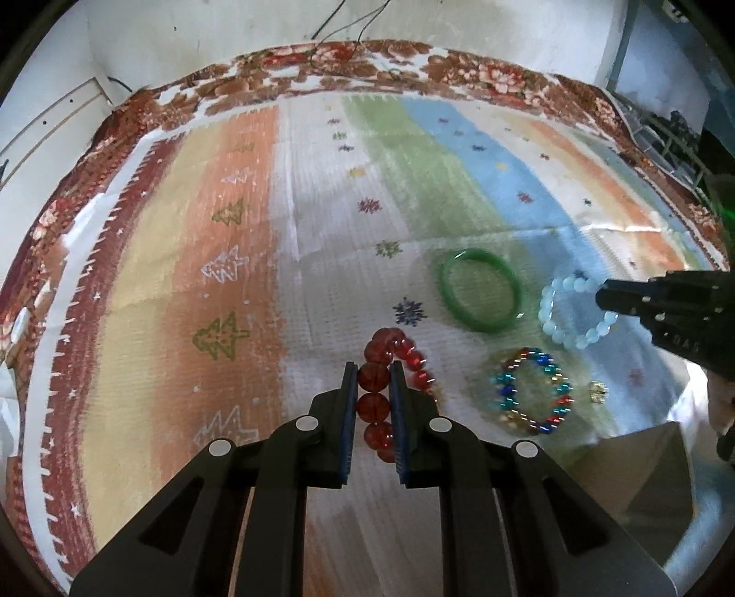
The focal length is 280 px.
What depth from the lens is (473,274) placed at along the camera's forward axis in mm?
220

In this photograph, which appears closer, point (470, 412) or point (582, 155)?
point (470, 412)

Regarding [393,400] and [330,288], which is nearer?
[393,400]

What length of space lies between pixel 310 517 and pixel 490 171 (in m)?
0.395

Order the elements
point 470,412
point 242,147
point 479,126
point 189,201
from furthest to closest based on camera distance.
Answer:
point 479,126 → point 242,147 → point 189,201 → point 470,412

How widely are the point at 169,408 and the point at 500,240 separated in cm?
30.3

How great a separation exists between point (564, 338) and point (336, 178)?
26.8 centimetres

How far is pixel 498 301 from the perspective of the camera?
0.679 feet

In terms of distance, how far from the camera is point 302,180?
0.275m

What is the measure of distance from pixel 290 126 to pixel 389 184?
0.223 meters

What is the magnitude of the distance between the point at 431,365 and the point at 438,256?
3.73 inches

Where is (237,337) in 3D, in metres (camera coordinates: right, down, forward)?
(-0.092, 0.023, 0.176)

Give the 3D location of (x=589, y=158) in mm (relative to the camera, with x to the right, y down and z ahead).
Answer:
(501, -333, 441)

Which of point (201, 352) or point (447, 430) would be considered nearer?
point (447, 430)

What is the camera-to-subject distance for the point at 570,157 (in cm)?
41.1

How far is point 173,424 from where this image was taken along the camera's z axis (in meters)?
0.135

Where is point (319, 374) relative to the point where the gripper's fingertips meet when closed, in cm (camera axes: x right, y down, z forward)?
(-3.2, 0.9, 3.7)

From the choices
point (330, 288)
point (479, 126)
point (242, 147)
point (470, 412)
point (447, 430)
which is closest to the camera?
point (447, 430)

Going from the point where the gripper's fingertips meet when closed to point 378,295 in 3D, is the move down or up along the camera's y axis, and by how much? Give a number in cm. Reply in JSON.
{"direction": "up", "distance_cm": 4.0}

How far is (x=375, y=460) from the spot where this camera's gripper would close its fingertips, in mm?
54

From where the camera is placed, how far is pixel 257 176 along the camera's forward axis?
0.281 metres

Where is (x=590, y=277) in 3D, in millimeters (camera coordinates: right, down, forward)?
(228, -27, 229)

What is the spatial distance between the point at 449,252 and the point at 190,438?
0.781 ft

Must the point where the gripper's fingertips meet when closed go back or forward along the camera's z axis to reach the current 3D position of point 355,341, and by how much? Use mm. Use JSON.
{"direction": "forward", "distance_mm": 51}

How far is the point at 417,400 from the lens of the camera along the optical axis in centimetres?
9.2

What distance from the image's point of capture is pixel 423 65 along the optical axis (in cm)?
60.7

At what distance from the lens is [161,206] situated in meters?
0.257
